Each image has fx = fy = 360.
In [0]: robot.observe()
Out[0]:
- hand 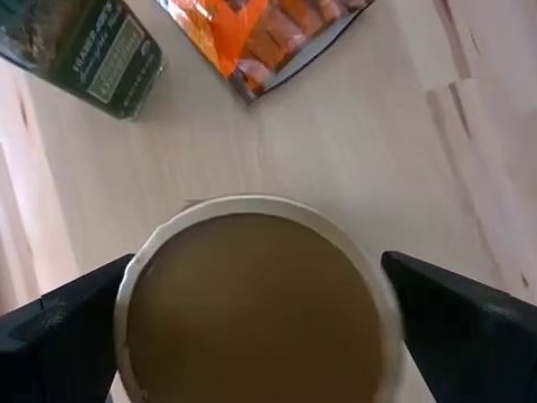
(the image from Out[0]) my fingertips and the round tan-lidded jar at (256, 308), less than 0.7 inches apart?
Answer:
No.
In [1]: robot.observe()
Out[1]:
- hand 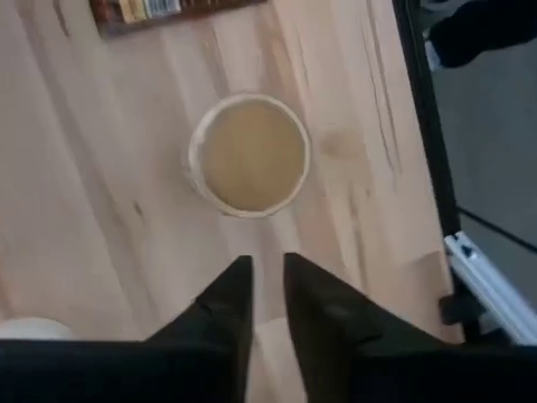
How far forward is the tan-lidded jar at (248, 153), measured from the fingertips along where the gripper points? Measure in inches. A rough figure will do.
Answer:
About 3 inches.
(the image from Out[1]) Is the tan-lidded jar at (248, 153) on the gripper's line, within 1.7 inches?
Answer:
Yes.
